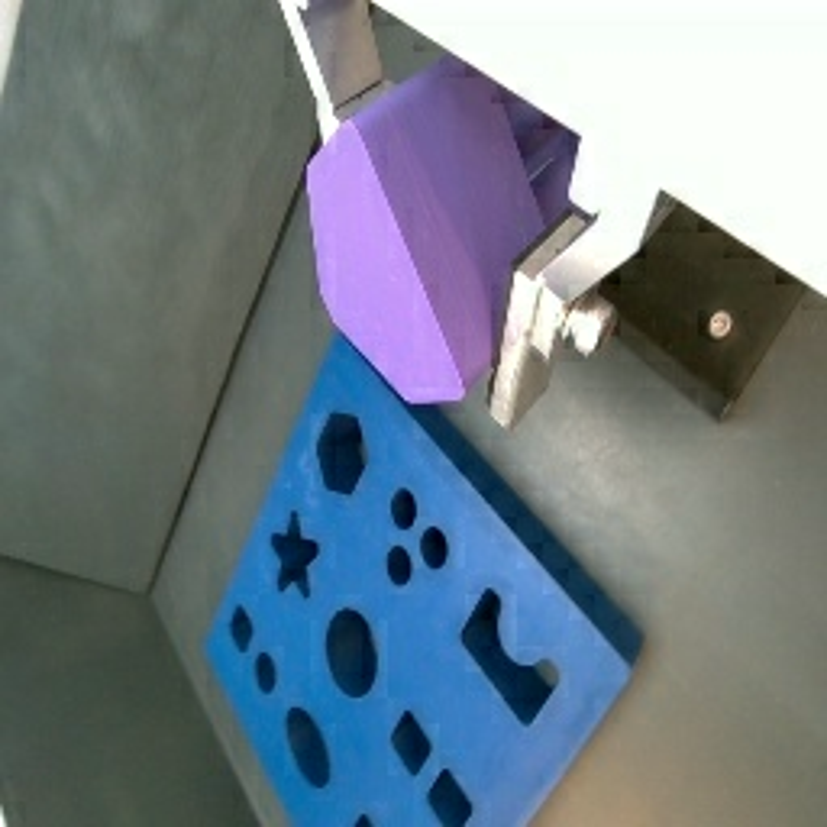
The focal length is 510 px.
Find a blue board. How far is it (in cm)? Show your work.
Location: (395, 638)
Edge pixels: (254, 529), (561, 771)
Size in the image = √((561 − 254)² + (771 − 529)²) = 391 px
Actual size ≈ 23.7 cm
Depth = focal length × actual size / size in the image = 510 × 23.7 / 391 = 30.9 cm
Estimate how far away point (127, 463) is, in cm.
47.6
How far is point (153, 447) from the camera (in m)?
0.475
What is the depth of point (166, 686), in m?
0.479
